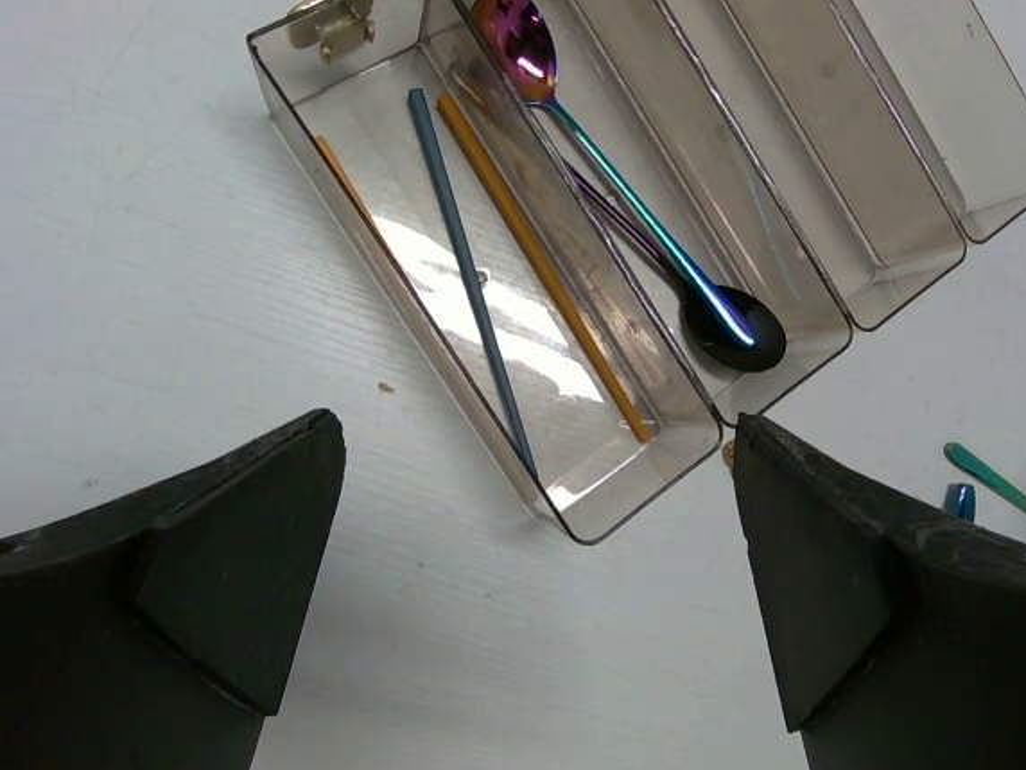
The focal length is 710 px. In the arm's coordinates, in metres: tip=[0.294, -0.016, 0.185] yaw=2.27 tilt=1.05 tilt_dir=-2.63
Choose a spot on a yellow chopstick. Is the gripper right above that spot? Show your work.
Yellow chopstick: at (469, 140)
Going straight down, the gripper lands at: (429, 437)
Gap right in the image ≈ 0.013 m
Gap up in the image ≈ 0.137 m
Image right, in the arm's axes = (cos(yaw), sin(yaw)) = (cos(2.27), sin(2.27)) = (-0.644, 0.765)
Image up, in the arm's axes = (-sin(yaw), cos(yaw)) = (-0.765, -0.644)
Move = gap right × image right + gap up × image up = 0.013 × (-0.644, 0.765) + 0.137 × (-0.765, -0.644) = (-0.113, -0.078) m
Target = tip + move = (0.294, -0.016) + (-0.113, -0.078) = (0.181, -0.094) m
Distance to move = √((-0.113)² + (-0.078)²) = 0.137 m
Lined up (within 0.02 m)? 0.137 ≥ 0.02, so no
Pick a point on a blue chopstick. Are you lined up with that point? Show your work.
Blue chopstick: at (424, 126)
Going straight down, the gripper lands at: (429, 437)
Gap right in the image ≈ -0.008 m
Gap up in the image ≈ 0.141 m
Image right, in the arm's axes = (cos(yaw), sin(yaw)) = (cos(2.27), sin(2.27)) = (-0.644, 0.765)
Image up, in the arm's axes = (-sin(yaw), cos(yaw)) = (-0.765, -0.644)
Move = gap right × image right + gap up × image up = -0.008 × (-0.644, 0.765) + 0.141 × (-0.765, -0.644) = (-0.103, -0.097) m
Target = tip + move = (0.294, -0.016) + (-0.103, -0.097) = (0.191, -0.113) m
Distance to move = √((-0.103)² + (-0.097)²) = 0.141 m
Lined up (within 0.02 m)? 0.141 ≥ 0.02, so no
